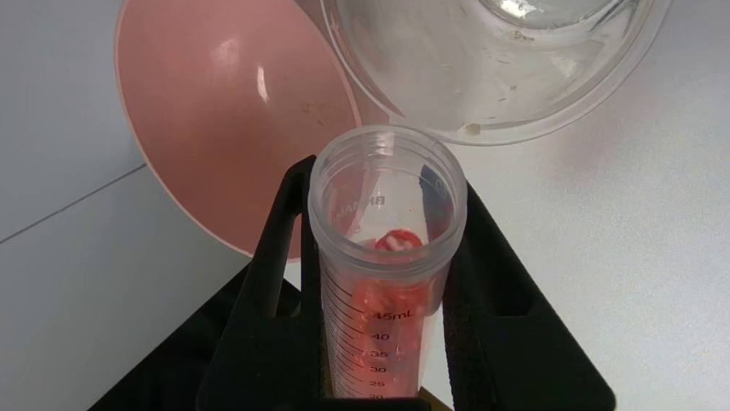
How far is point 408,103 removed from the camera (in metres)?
0.253

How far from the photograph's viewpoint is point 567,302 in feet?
0.881

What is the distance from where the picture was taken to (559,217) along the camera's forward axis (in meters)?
0.245

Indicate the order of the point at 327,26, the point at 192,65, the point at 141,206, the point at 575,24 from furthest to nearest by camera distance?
the point at 141,206, the point at 192,65, the point at 575,24, the point at 327,26

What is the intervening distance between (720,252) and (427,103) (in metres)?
0.150

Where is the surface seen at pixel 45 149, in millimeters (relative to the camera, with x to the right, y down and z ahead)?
(-221, -38, 304)

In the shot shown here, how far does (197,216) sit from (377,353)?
0.589 ft

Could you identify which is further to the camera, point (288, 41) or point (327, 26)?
point (288, 41)

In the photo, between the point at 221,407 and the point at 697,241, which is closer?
the point at 221,407

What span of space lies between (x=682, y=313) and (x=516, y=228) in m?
0.087

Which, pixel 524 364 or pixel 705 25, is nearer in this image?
pixel 524 364

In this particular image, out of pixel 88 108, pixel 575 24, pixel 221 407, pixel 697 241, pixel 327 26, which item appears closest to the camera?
pixel 221 407

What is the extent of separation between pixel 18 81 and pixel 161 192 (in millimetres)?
218

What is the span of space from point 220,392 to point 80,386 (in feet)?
2.002

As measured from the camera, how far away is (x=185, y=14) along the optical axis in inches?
8.70

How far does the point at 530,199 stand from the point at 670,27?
0.319 feet

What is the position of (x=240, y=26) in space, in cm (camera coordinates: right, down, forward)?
(-6.6, -9.4, 23.6)

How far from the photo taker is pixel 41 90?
0.274 metres

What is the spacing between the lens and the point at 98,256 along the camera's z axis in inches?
16.79

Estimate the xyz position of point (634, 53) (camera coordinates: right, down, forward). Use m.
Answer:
(0.109, -0.062, 0.192)

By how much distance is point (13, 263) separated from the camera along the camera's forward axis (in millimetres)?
337

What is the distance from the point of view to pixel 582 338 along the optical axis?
0.276 meters

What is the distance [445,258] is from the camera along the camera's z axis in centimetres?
9.3
